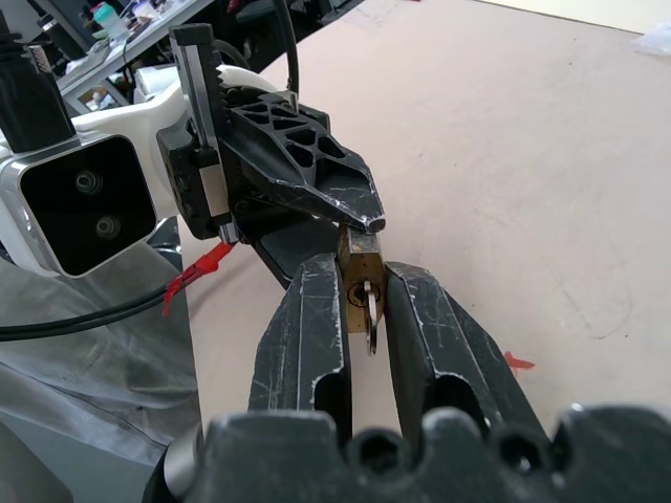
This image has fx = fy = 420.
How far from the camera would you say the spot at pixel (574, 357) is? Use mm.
The spot at pixel (574, 357) sits about 174 mm away.
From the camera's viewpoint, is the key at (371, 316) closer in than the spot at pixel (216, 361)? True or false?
true
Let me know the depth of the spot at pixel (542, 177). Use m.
Approximately 0.239 m.
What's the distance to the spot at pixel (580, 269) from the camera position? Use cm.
19.6 cm, roughly.
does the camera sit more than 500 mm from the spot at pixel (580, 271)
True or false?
false
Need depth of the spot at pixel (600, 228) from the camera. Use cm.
It's 20.3 cm away.
